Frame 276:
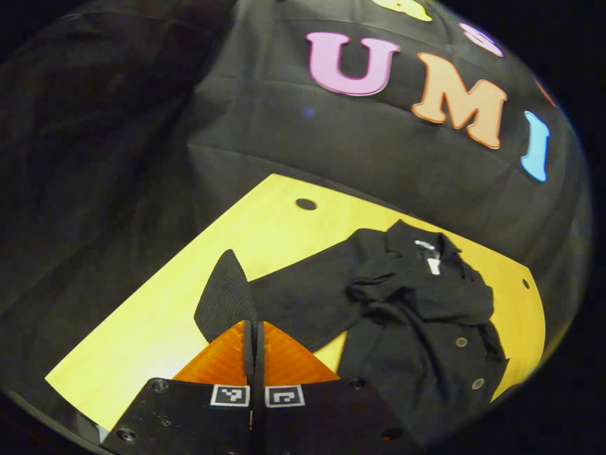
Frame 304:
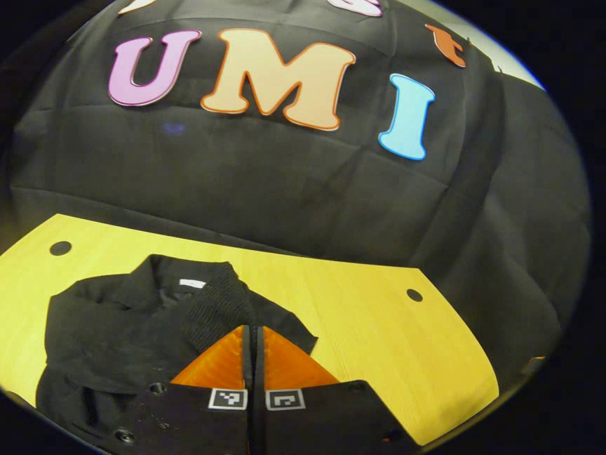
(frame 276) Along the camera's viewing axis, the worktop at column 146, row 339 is 16 cm out.
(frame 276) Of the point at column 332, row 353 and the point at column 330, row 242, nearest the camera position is the point at column 332, row 353.
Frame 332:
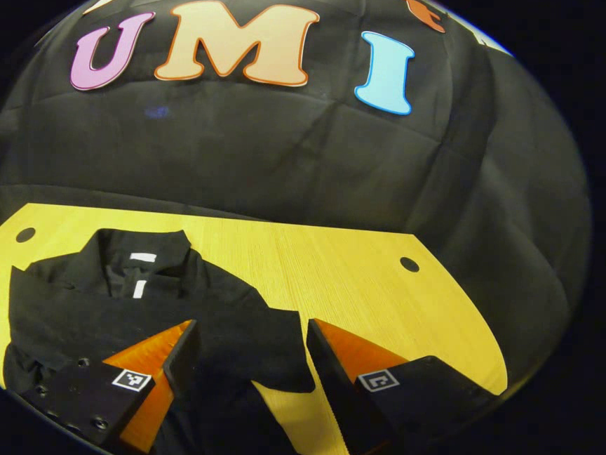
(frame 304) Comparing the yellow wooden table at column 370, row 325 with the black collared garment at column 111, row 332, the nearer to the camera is the black collared garment.
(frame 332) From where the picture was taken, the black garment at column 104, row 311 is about 16 cm away.
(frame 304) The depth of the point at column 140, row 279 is 26 cm.
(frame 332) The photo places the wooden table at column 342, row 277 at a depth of 39 cm.
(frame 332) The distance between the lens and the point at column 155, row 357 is 8 cm.
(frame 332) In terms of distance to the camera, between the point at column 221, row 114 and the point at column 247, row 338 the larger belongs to the point at column 221, row 114.
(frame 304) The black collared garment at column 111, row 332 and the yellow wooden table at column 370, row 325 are 43 cm apart.
